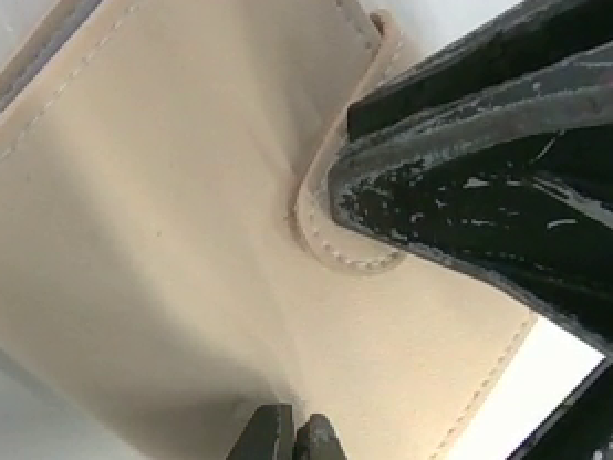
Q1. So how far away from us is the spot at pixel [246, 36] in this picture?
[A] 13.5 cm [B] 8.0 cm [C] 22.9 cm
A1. [A] 13.5 cm

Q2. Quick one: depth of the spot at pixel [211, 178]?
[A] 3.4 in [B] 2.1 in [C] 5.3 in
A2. [C] 5.3 in

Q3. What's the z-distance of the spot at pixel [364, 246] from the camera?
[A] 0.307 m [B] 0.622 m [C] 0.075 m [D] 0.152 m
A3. [D] 0.152 m

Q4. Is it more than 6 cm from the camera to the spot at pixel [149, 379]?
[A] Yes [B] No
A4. [A] Yes

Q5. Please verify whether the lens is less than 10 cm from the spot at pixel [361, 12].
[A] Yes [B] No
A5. [B] No

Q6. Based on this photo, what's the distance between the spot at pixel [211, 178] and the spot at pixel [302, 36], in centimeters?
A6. 2.7 cm

